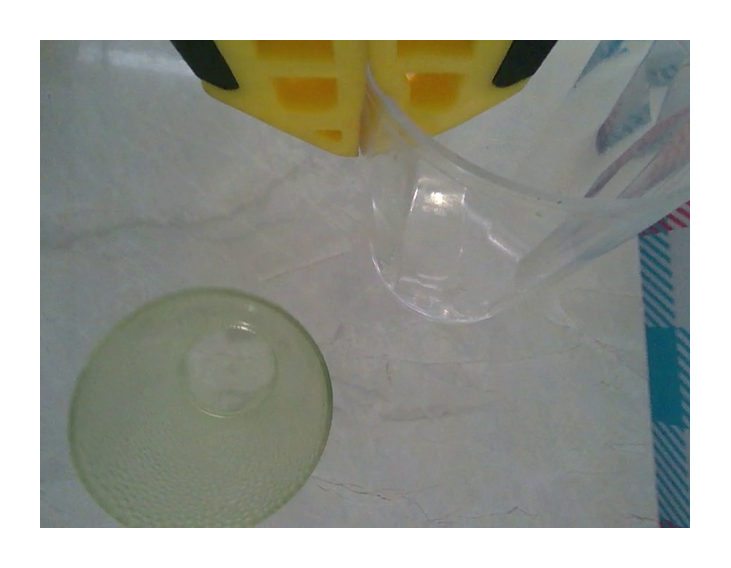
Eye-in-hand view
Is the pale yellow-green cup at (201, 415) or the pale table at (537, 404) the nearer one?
That would be the pale yellow-green cup.
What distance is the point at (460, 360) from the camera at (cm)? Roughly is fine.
About 28 cm.
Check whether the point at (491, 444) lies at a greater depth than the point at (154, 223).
yes
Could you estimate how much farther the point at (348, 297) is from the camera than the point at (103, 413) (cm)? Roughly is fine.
The point at (348, 297) is farther by 13 cm.
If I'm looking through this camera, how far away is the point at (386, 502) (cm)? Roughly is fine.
That's 25 cm.
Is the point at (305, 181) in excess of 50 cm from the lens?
no
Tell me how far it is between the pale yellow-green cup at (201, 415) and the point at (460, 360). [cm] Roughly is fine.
About 17 cm.
